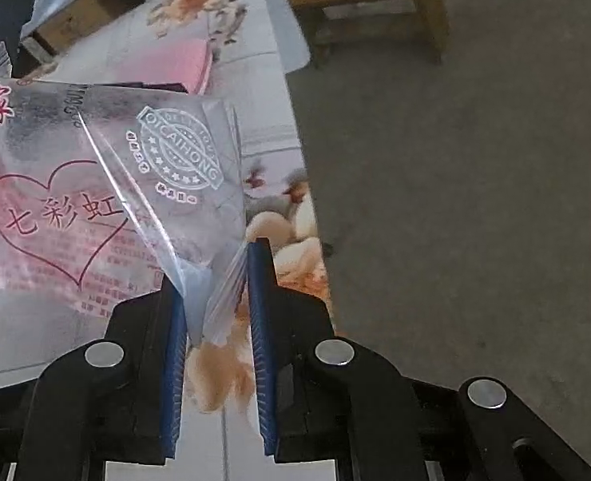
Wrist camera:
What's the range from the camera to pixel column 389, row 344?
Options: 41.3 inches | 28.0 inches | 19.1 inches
28.0 inches
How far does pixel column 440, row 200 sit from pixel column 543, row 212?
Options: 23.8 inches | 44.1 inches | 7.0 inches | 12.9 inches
7.0 inches
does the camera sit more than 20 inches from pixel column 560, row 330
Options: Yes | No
Yes
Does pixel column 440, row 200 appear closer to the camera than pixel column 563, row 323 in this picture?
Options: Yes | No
No
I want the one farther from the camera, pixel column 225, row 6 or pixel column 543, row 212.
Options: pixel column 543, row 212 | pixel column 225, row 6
pixel column 543, row 212
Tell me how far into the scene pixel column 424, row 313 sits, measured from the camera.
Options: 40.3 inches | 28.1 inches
28.1 inches
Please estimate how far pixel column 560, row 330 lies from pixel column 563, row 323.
0.4 inches
